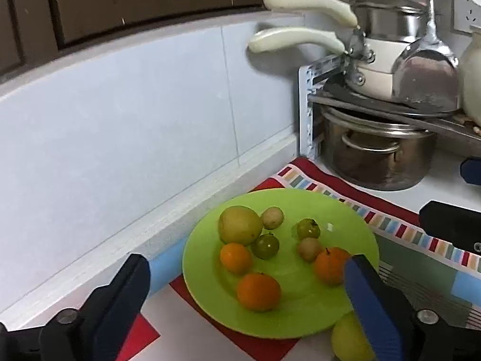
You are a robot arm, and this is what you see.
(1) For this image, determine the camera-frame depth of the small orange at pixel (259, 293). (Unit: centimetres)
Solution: ~25.3 centimetres
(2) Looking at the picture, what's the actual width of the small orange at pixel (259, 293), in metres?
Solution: ~0.042 metres
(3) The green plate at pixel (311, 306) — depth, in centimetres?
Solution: ~26.2 centimetres
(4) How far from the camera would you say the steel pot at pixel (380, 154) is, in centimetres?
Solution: ~37.7 centimetres
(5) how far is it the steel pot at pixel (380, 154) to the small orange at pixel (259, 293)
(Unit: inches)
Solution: ~10.1 inches
